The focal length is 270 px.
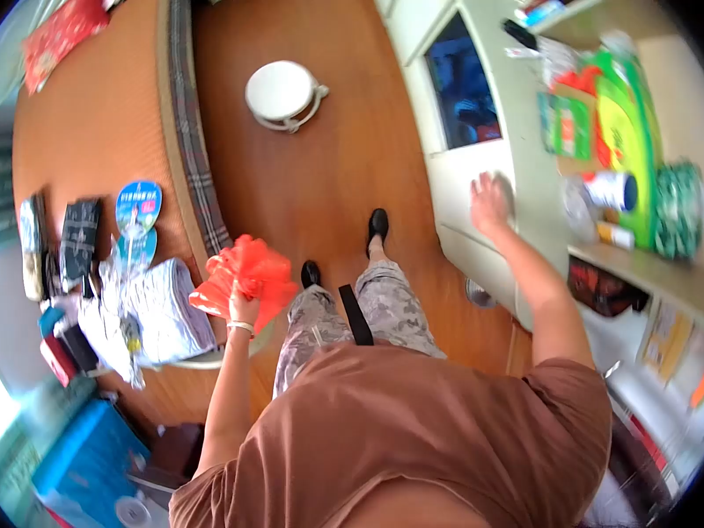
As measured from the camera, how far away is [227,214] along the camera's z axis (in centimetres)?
127.5

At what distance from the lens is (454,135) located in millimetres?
880

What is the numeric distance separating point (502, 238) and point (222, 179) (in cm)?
128.8

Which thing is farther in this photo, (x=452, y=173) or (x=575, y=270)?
(x=452, y=173)

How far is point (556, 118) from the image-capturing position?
454 millimetres

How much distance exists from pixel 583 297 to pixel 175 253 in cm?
121.7

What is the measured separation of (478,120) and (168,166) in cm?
109.8

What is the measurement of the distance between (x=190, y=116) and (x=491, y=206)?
1069 mm

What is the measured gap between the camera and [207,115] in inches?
44.34

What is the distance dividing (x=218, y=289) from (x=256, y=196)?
0.747 metres

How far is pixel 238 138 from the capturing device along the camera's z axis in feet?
3.693

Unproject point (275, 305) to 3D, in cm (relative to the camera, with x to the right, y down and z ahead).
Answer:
(-17.7, 9.6, 60.1)

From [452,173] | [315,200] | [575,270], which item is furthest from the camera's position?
[315,200]

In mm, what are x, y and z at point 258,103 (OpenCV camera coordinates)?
(-354, -630, 868)

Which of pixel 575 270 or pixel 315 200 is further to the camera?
pixel 315 200

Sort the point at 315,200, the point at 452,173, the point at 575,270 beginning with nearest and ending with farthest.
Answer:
the point at 575,270, the point at 452,173, the point at 315,200

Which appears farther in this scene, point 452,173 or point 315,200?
point 315,200

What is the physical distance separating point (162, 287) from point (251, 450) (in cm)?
64.2

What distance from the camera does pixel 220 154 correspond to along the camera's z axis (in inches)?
46.24

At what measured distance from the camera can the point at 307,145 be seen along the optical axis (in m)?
1.106

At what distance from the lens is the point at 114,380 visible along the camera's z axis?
1.477 meters

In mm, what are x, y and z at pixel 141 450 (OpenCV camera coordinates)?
(-1960, 1773, 1466)

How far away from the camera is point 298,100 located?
2.837 ft
